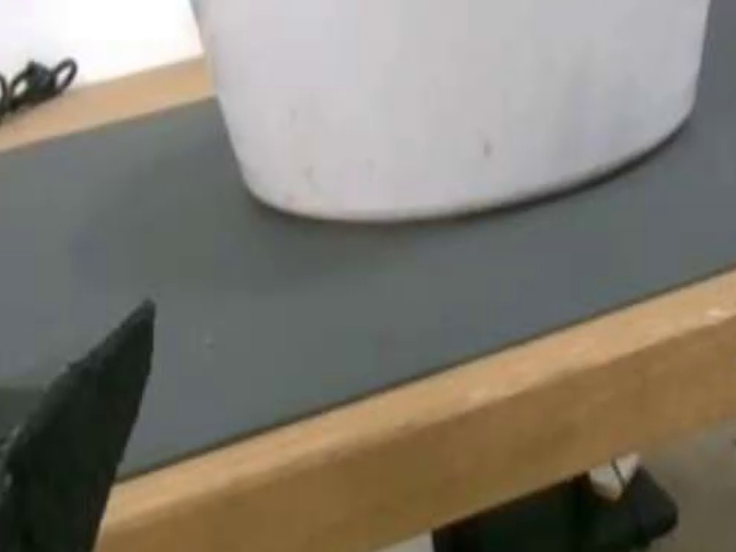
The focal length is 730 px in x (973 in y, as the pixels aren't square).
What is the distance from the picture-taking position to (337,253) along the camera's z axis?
0.847 ft

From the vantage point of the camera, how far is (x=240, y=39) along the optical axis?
25.0cm

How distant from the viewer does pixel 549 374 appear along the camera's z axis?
186mm

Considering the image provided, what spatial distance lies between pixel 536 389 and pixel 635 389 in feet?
0.10

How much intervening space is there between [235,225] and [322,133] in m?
0.07

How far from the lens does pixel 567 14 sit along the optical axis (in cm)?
23.7

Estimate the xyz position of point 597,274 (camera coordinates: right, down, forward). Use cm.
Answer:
(6.8, 0.0, 21.4)

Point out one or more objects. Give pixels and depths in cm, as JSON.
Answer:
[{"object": "bowl", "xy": [452, 9], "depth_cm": 22.5}]

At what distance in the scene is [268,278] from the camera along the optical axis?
0.25 meters

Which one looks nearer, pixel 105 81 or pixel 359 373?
pixel 359 373

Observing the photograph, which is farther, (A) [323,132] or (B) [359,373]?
(A) [323,132]

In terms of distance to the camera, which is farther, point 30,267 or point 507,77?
point 30,267

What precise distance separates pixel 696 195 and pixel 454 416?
0.397 feet

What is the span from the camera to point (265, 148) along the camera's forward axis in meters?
0.27

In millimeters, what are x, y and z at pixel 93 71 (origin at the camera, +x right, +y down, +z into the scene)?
(-283, -158, 767)

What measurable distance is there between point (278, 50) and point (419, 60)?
0.05 m

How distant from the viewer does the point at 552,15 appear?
235mm

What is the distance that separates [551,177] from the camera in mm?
256
